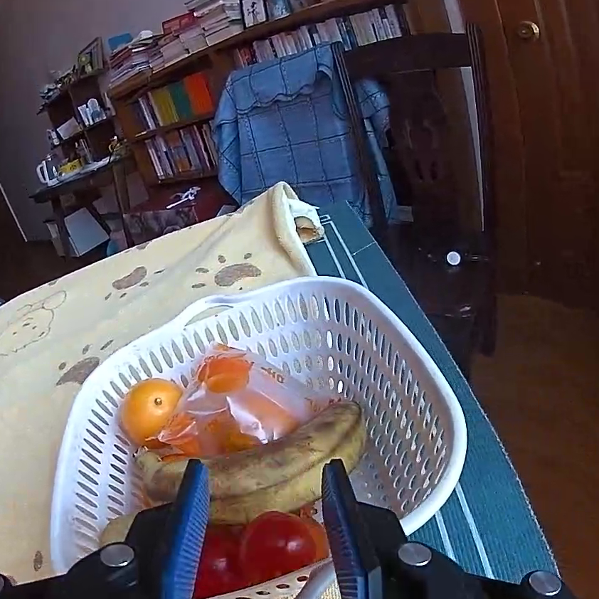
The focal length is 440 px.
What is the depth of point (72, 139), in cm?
254.0
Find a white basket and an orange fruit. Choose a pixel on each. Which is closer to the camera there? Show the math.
White basket: pixel (323, 329), depth ≈ 24.1 cm
Orange fruit: pixel (149, 403), depth ≈ 21.2 cm
Comparison: 21.2 < 24.1
Closer to the camera: orange fruit
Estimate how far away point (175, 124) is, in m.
1.766
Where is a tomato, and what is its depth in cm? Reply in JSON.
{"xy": [279, 544], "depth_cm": 14.5}
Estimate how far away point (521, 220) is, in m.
1.221
